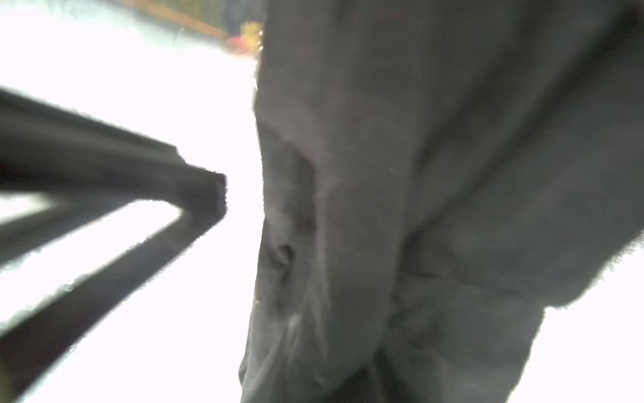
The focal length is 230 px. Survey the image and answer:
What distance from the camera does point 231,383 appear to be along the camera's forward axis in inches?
5.46

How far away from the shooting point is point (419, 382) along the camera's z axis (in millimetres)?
79

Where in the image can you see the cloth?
(418, 175)

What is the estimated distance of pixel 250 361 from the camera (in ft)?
0.344

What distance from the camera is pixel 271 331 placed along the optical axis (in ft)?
0.339

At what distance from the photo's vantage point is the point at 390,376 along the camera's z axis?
0.068 metres

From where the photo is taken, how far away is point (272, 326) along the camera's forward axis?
104 mm
